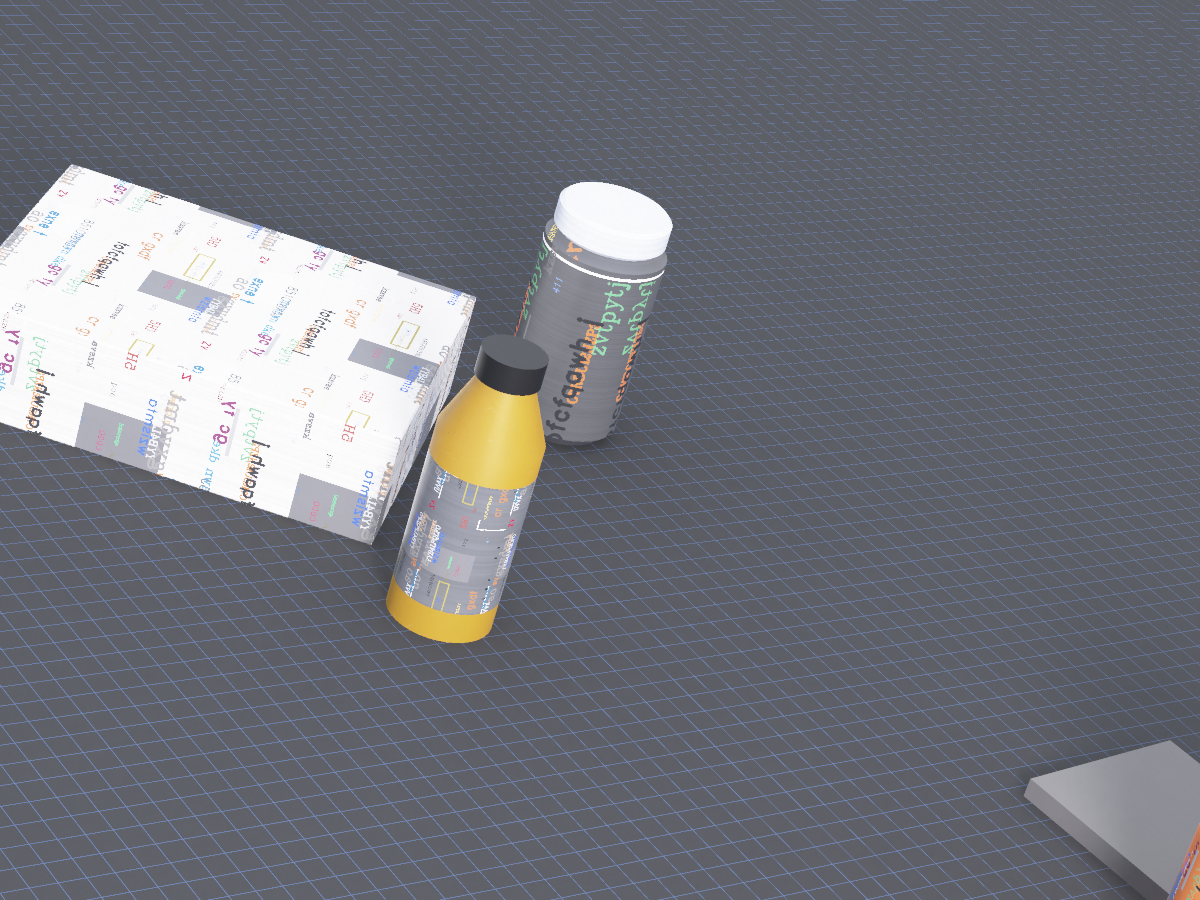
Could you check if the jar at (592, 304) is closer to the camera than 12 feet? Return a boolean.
True
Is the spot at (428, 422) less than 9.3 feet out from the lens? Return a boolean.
True
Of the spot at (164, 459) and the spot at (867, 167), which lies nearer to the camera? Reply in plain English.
Looking at the spot at (164, 459) and the spot at (867, 167), the camera sits closer to the spot at (164, 459).
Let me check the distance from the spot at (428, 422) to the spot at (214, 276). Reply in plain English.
The spot at (428, 422) and the spot at (214, 276) sit about 0.4 feet from each other.
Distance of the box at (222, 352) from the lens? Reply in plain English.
The distance from the camera to the box at (222, 352) is 5.3 feet.
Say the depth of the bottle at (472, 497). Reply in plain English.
The bottle at (472, 497) is at a depth of 5.0 feet.
